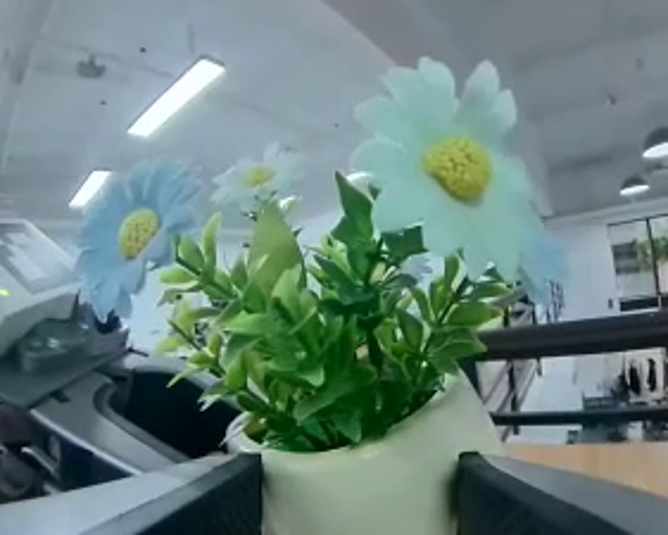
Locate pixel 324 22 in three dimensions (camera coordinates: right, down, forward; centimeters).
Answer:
(-12.3, -225.9, 298.6)

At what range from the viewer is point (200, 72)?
2.27 m

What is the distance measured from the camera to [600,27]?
275.4cm

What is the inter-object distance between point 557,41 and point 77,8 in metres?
4.49

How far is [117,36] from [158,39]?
36.1cm

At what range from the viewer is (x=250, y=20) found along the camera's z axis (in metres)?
2.84

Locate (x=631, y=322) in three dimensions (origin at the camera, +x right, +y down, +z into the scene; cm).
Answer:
(66.5, 12.0, 65.0)

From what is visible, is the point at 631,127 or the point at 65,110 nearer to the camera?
the point at 65,110

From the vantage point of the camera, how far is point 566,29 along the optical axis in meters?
2.88

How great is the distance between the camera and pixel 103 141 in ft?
14.17

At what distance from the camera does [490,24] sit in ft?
9.70

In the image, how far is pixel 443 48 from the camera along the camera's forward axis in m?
1.45

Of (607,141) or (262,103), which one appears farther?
(607,141)

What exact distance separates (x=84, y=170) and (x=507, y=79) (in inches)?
236.04

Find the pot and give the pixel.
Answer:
(355, 526)

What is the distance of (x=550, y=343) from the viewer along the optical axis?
0.76m

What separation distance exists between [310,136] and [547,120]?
3.58 meters
